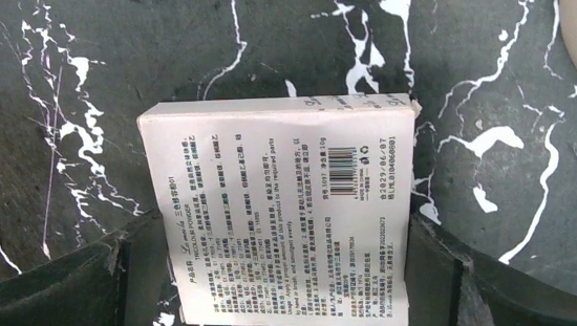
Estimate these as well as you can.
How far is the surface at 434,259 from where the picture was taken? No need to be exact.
Estimated at 0.11 m.
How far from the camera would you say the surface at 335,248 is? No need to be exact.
It's about 0.14 m away.
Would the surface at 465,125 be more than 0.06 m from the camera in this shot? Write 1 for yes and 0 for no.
1
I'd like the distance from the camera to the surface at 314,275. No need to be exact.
It's 0.14 m away.
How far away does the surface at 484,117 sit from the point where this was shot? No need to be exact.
Maybe 0.13 m.
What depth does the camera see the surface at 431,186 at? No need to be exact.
0.14 m from the camera.
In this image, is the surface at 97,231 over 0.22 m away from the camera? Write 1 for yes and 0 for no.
0
